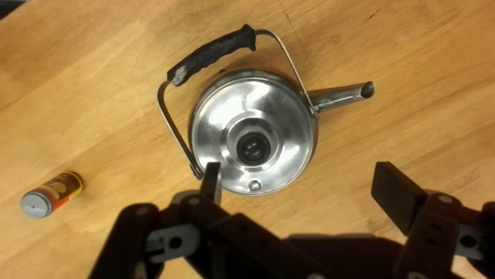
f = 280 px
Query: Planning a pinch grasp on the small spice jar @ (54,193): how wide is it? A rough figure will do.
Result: ~1 inch.
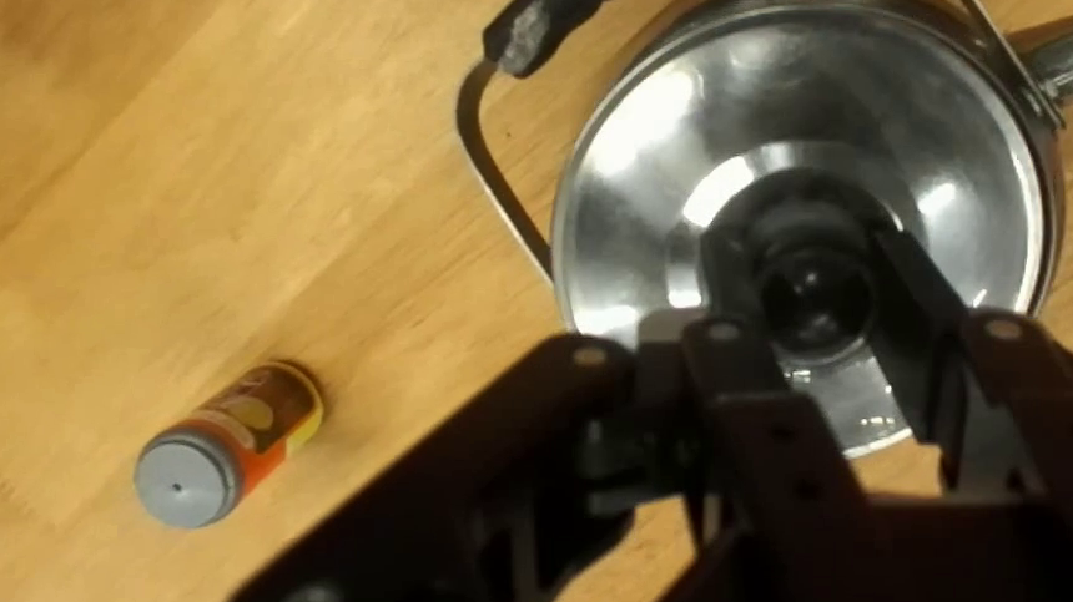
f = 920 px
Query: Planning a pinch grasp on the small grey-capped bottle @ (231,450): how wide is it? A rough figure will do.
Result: ~1 inch.
